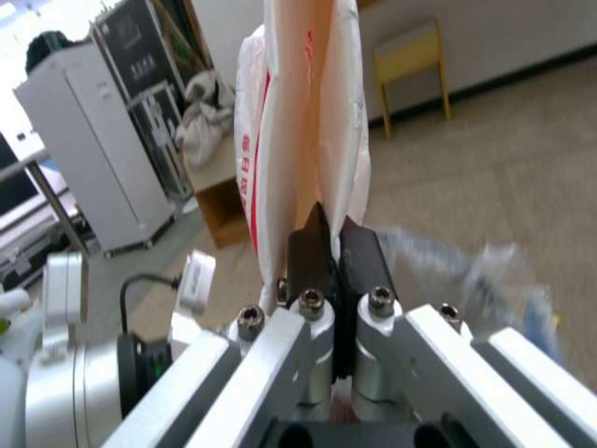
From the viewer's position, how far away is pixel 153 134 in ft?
7.682

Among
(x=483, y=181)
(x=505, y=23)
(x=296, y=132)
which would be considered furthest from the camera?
(x=505, y=23)

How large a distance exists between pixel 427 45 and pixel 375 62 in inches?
10.40

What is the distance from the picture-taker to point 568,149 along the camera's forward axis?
3.529ft

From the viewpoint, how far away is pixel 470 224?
1011 mm

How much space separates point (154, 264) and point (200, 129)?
2.877 ft

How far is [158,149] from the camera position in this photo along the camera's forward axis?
2410mm

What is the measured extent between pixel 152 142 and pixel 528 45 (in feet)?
8.220

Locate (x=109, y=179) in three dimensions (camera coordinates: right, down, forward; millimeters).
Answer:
(-1272, -224, 2017)

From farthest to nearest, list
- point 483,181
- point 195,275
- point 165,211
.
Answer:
1. point 165,211
2. point 483,181
3. point 195,275

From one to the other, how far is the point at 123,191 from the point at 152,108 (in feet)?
1.860

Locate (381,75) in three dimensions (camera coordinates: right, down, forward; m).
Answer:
(0.455, -0.617, 1.674)

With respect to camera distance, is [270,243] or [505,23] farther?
[505,23]

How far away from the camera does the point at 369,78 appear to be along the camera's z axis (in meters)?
1.934

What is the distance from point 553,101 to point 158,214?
2.385m

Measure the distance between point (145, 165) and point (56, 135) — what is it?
0.537 metres

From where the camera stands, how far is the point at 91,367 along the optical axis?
24.2 centimetres

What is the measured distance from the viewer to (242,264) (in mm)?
1463

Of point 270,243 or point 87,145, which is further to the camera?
point 87,145

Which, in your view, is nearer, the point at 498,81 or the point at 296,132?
the point at 296,132

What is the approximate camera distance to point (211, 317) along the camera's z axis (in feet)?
4.063

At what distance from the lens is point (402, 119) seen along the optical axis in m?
1.939

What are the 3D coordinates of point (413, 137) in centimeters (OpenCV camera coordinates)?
(63.9, -36.4, 168.7)
